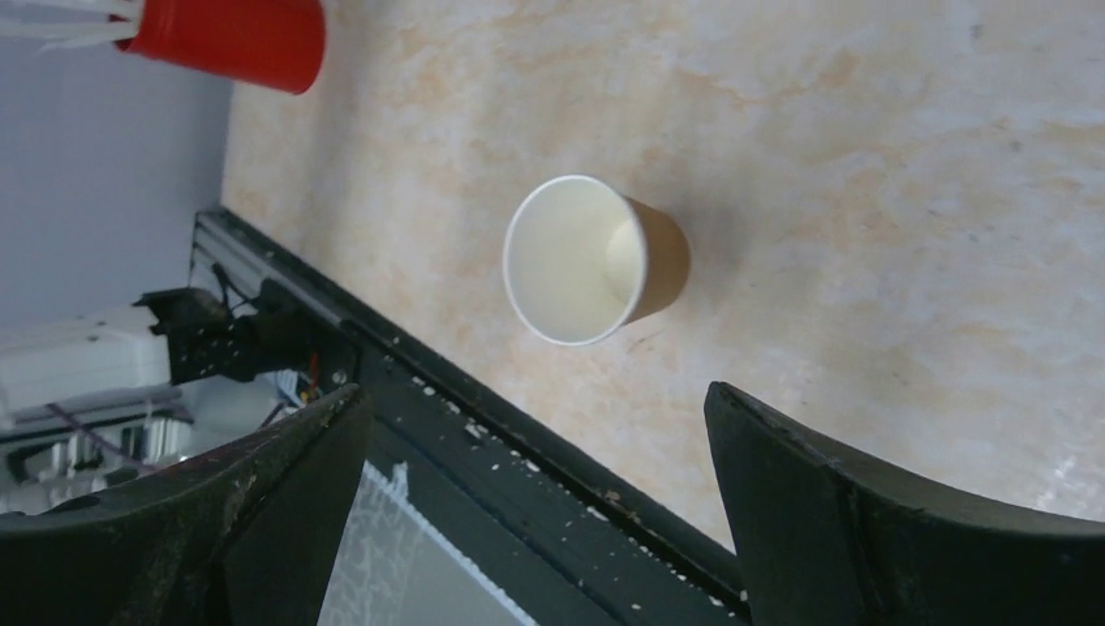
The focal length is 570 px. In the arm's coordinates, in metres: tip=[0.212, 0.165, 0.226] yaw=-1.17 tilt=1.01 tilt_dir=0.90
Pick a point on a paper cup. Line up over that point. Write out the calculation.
Paper cup: pixel (596, 253)
Spot straight below the gripper: (771, 343)
Gap right in the image ≈ -0.109 m
Gap up in the image ≈ 0.055 m
Image right, in the arm's axes = (cos(yaw), sin(yaw)) = (cos(-1.17), sin(-1.17)) = (0.390, -0.921)
Image up, in the arm's axes = (-sin(yaw), cos(yaw)) = (0.921, 0.390)
Move = gap right × image right + gap up × image up = -0.109 × (0.390, -0.921) + 0.055 × (0.921, 0.390) = (0.008, 0.122) m
New position = tip + move = (0.212, 0.165) + (0.008, 0.122) = (0.220, 0.287) m
Distance to move = √(0.008² + 0.122²) = 0.122 m
Already lined up (within 0.02 m)? 0.122 ≥ 0.02, so no
